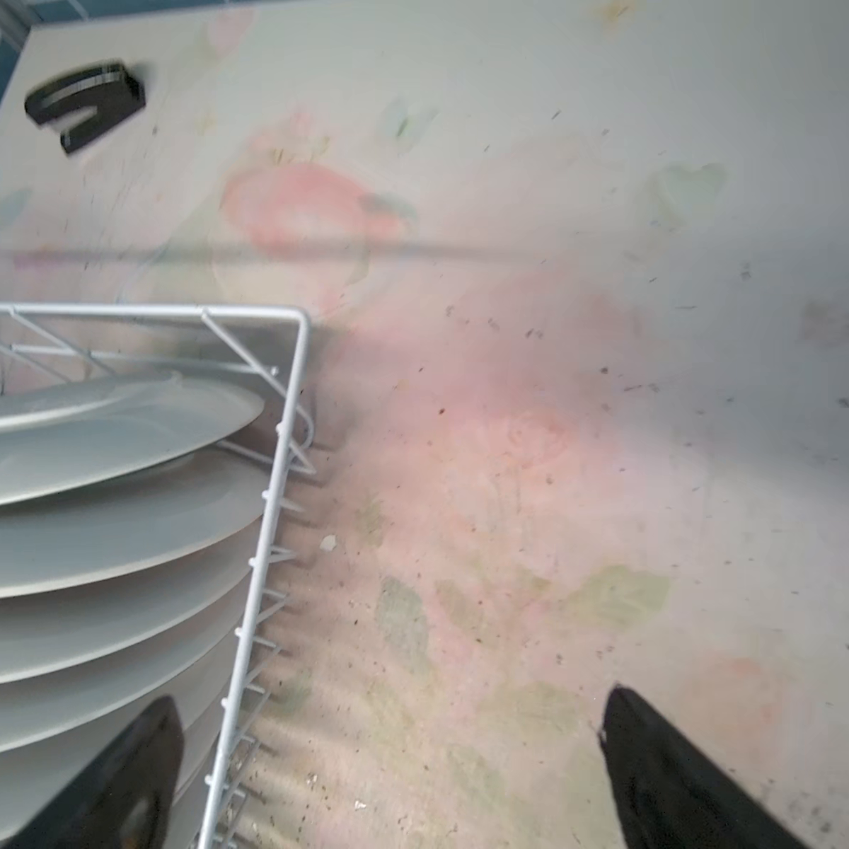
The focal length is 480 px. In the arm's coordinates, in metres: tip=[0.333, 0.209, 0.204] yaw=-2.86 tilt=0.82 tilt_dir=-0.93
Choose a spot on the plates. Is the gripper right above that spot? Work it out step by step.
Plates: at (27, 543)
Going straight down, the gripper lands at: (500, 640)
Offset right in the image ≈ -0.155 m
Offset up in the image ≈ 0.040 m
Image right, in the arm's axes = (cos(yaw), sin(yaw)) = (cos(-2.86), sin(-2.86)) = (-0.961, -0.278)
Image up, in the arm's axes = (-sin(yaw), cos(yaw)) = (0.278, -0.961)
Move = offset right * image right + offset up * image up = -0.155 * (-0.961, -0.278) + 0.040 * (0.278, -0.961) = (0.160, 0.005) m
New position = tip + move = (0.333, 0.209) + (0.160, 0.005) = (0.493, 0.214) m
Distance to move = sqrt(0.160^2 + 0.005^2) = 0.160 m
Lined up (within 0.02 m)? 0.160 >= 0.02, so no
